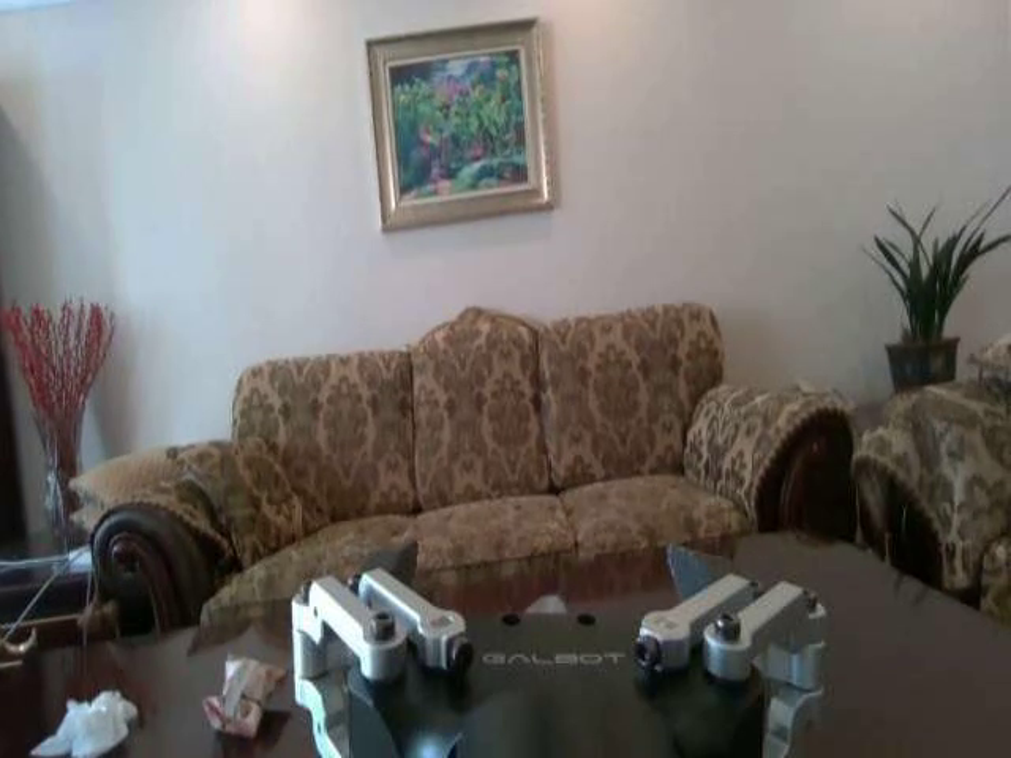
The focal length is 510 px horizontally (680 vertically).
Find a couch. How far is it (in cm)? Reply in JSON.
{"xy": [458, 452], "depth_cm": 201.7}
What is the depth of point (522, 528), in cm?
150.6
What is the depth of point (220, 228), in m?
2.331
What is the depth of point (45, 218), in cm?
232.5
